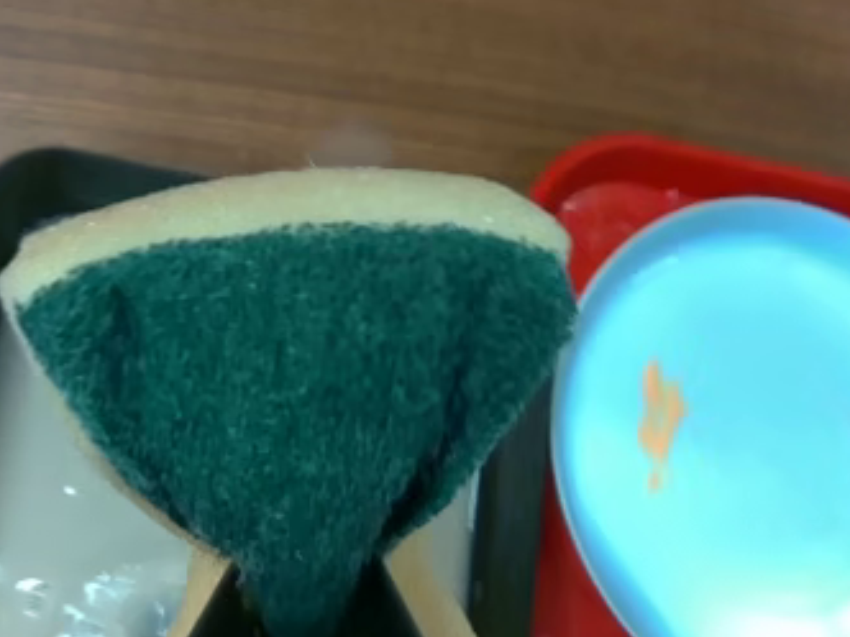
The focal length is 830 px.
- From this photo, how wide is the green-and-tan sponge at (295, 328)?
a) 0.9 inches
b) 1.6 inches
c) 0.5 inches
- b) 1.6 inches
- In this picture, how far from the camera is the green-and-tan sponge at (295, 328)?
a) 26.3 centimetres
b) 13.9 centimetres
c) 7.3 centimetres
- c) 7.3 centimetres
